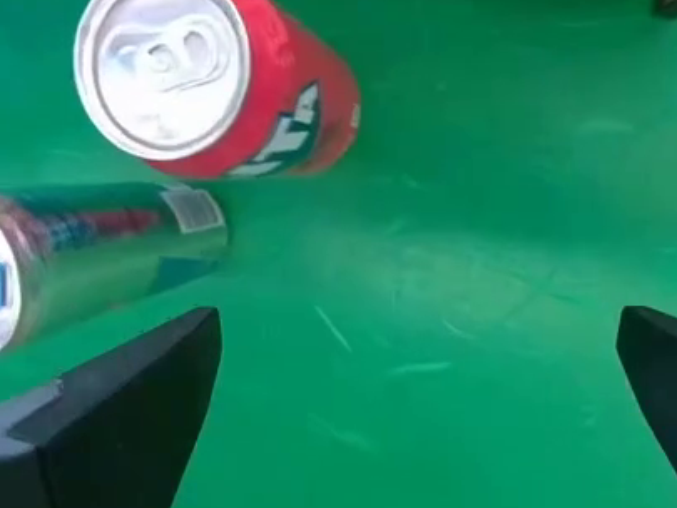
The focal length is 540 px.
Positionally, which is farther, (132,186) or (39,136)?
(39,136)

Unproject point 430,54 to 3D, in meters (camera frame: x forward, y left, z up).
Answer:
(0.252, -0.044, 0.094)

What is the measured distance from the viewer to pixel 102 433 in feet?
0.228

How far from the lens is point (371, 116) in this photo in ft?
0.864

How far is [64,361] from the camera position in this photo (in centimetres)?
33.2

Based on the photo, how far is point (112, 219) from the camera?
0.207 m

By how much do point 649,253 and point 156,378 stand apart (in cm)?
23.4

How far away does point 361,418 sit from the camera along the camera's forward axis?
0.952 ft

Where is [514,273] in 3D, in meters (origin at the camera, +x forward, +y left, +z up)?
(0.258, -0.085, -0.009)

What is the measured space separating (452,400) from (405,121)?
0.143 metres

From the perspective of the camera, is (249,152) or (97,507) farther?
(249,152)

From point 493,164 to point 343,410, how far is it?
0.150 m

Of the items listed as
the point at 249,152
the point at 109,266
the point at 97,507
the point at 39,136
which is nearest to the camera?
the point at 97,507

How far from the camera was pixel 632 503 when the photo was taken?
0.261 metres

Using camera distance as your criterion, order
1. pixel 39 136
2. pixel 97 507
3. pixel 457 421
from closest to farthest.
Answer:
pixel 97 507 < pixel 457 421 < pixel 39 136

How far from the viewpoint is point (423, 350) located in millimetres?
276

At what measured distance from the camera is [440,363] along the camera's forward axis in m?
0.274

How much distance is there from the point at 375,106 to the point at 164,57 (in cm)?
12.9

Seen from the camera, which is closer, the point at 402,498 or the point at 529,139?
the point at 529,139

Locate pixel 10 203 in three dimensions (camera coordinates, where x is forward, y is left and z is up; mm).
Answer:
(176, 101, 16)

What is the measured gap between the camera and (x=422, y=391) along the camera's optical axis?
27.9cm

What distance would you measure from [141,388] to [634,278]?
0.772ft

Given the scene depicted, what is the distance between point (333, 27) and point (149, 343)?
0.702ft
